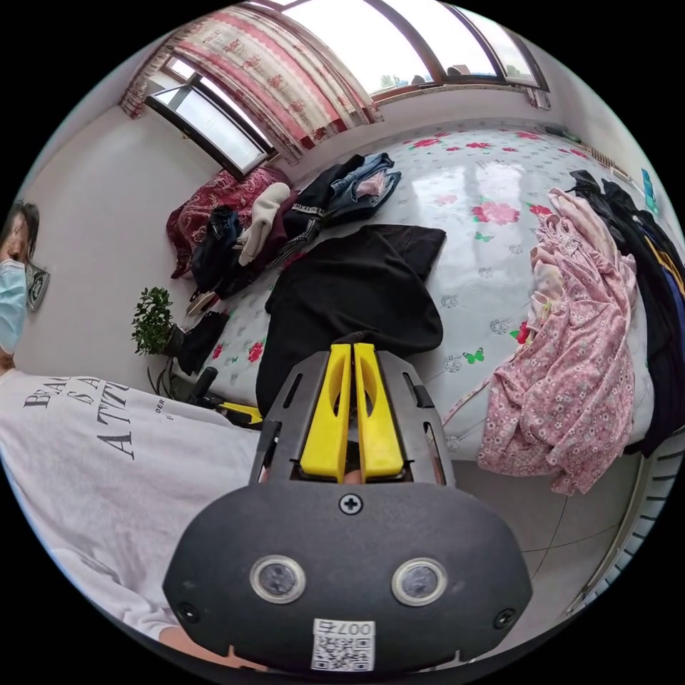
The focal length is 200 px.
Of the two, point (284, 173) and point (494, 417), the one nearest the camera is point (494, 417).
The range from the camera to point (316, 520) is 4.2 centimetres.
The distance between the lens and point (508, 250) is 35.4 centimetres.
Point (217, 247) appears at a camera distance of 73.9 centimetres.
